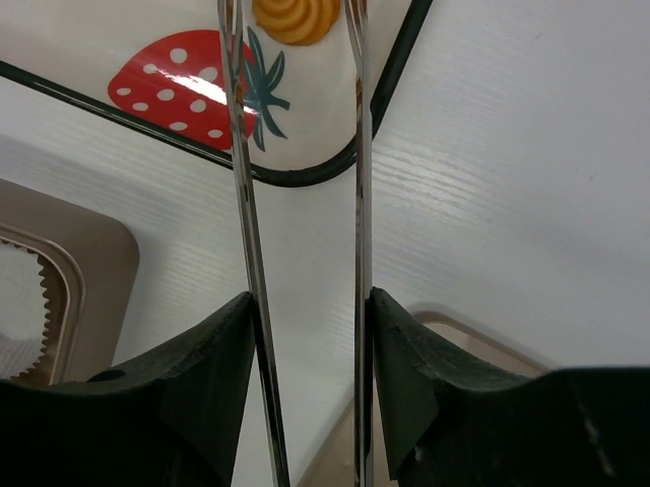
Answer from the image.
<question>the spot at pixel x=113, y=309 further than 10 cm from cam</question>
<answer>Yes</answer>
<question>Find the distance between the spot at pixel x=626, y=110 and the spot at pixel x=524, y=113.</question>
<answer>5.3 cm</answer>
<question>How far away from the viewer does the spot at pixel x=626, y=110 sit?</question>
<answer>20.4 cm</answer>
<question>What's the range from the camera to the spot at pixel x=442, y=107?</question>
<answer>20.3 cm</answer>
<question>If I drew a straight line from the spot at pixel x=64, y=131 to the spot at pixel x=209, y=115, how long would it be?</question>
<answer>7.7 cm</answer>
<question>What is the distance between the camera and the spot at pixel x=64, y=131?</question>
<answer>20.5 cm</answer>
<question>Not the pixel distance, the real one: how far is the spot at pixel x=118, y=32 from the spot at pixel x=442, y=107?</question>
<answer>16.3 cm</answer>
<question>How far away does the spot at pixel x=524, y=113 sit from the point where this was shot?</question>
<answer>20.4 cm</answer>
